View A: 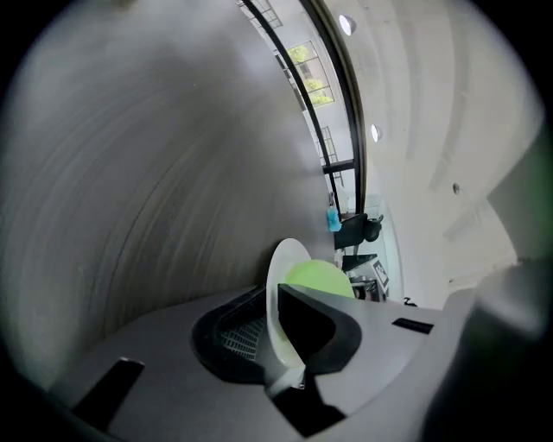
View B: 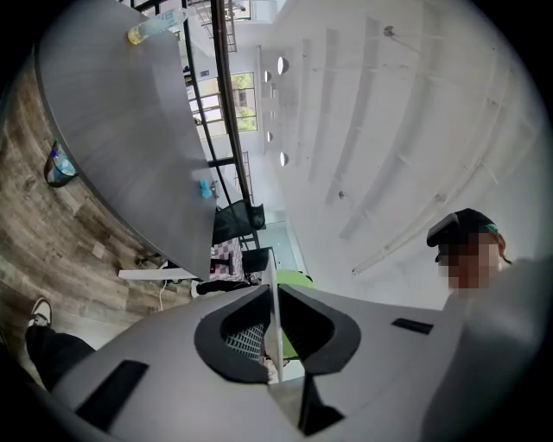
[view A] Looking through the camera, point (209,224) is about 71 mm away.
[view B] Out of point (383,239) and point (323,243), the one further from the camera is point (323,243).
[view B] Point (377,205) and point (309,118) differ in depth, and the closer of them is point (377,205).
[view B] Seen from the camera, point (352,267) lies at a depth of 3128 mm.
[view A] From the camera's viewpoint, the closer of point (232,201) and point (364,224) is point (232,201).
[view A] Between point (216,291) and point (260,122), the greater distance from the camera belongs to point (260,122).
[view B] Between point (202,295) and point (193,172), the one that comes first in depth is point (193,172).
